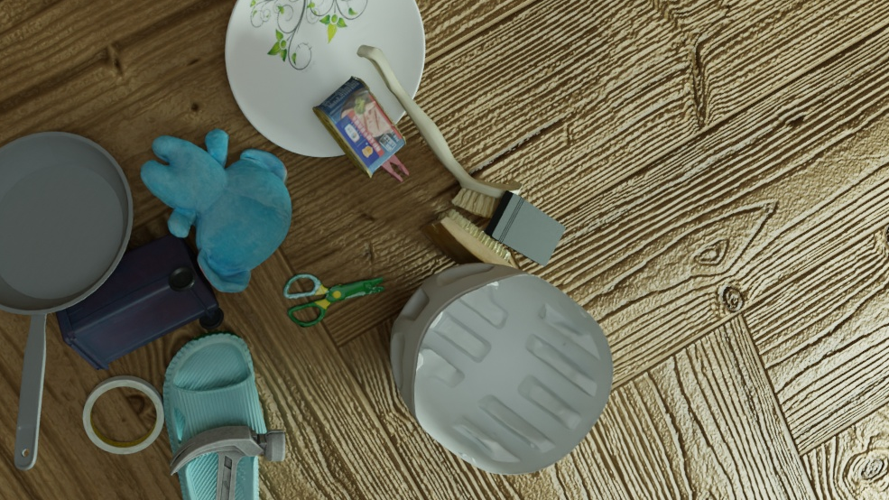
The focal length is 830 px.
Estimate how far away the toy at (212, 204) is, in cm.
91.5
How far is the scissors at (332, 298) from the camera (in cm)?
101.0
